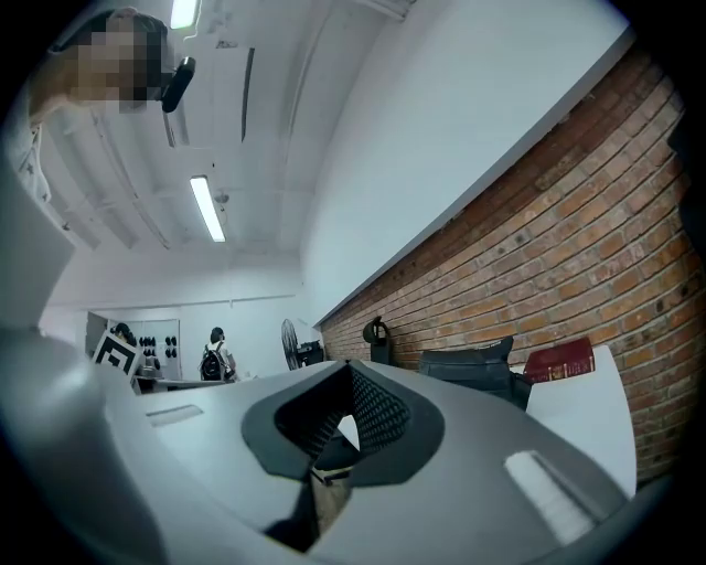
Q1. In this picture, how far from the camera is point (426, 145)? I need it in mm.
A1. 584 mm

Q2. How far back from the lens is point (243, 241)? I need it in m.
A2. 2.757 m

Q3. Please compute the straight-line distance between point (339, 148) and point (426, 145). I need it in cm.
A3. 112.3 cm

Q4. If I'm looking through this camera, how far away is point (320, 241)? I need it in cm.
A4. 202.5 cm

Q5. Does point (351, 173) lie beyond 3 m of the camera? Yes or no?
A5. no

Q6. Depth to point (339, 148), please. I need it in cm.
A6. 136.7 cm

